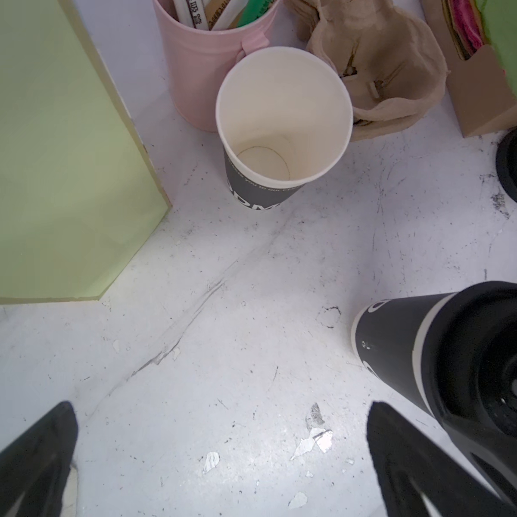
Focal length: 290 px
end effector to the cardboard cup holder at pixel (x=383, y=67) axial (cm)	25.9
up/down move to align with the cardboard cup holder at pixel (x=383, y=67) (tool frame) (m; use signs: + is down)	-0.113
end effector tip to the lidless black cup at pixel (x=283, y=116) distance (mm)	225
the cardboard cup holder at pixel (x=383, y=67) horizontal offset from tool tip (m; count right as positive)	+0.154
